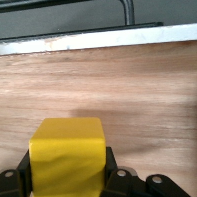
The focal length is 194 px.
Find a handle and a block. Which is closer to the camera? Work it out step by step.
Handle: pixel (38, 3), depth: about 15.1 cm
Block: pixel (67, 165), depth: about 12.3 cm
Depths: 12.3 < 15.1
Answer: block
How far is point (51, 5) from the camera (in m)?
0.15
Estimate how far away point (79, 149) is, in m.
0.12
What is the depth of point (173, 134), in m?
0.19
